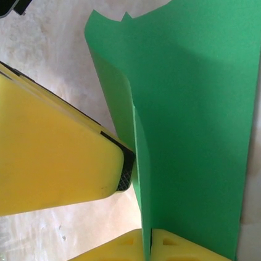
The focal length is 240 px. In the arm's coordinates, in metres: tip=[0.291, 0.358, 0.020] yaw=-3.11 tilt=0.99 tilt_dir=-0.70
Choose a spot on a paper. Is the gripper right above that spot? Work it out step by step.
Paper: pixel (197, 110)
Where the gripper would land: (166, 238)
Gap right in the picture ≈ 0.020 m
Gap up in the picture ≈ 0.049 m
Picture right, in the arm's axes = (cos(yaw), sin(yaw)) = (cos(-3.11), sin(-3.11)) = (-1.000, -0.032)
Picture up, in the arm's axes = (-sin(yaw), cos(yaw)) = (0.032, -1.000)
Move = gap right × picture right + gap up × picture up = 0.020 × (-1.000, -0.032) + 0.049 × (0.032, -1.000) = (-0.018, -0.050) m
Target = tip + move = (0.291, 0.358) + (-0.018, -0.050) = (0.273, 0.308) m
Length of the move = √((-0.018)² + (-0.050)²) = 0.053 m
Lined up (within 0.02 m)? 0.053 ≥ 0.02, so no
